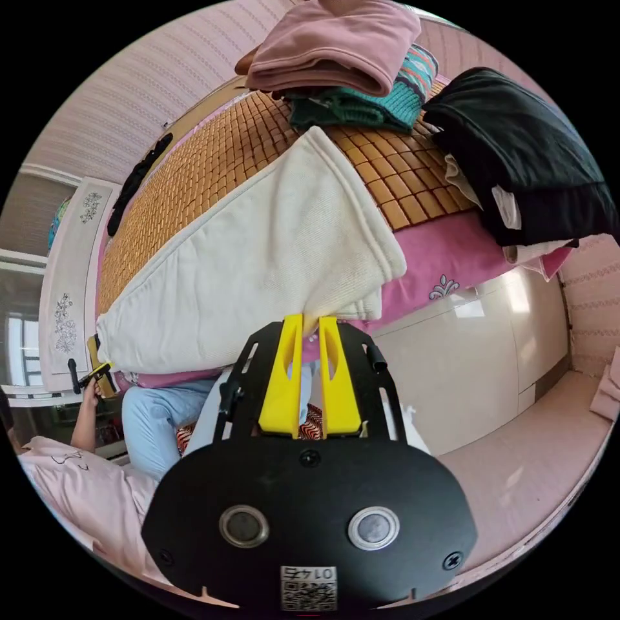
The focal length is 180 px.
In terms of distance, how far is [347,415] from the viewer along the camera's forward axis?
0.06 metres

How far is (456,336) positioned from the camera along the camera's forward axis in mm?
702

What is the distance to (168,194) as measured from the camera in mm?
434

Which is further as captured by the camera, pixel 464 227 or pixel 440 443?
pixel 440 443

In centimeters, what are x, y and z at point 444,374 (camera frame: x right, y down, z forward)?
(64.0, 27.5, 71.2)

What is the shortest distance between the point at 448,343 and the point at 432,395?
268mm

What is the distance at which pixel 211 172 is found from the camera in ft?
1.12

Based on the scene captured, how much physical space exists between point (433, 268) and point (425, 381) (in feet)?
2.49

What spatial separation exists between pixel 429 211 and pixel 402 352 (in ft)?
2.42

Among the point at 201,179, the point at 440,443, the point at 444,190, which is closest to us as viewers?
the point at 444,190

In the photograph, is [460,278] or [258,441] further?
[460,278]

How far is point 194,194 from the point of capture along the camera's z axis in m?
0.35

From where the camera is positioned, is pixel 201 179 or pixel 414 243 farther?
pixel 201 179

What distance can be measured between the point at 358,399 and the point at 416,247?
0.734 feet

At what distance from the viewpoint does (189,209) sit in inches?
13.82

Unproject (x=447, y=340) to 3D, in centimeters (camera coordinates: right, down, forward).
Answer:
(64.4, 10.5, 72.0)

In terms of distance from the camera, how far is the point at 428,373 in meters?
0.75

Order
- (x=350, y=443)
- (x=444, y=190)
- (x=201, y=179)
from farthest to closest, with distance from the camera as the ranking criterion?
(x=201, y=179)
(x=444, y=190)
(x=350, y=443)

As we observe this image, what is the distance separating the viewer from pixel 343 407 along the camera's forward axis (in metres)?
0.07

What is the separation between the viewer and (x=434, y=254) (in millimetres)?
206

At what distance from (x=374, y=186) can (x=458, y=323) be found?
0.81 meters

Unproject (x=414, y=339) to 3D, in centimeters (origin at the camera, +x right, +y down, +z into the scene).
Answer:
(48.9, 10.2, 78.6)
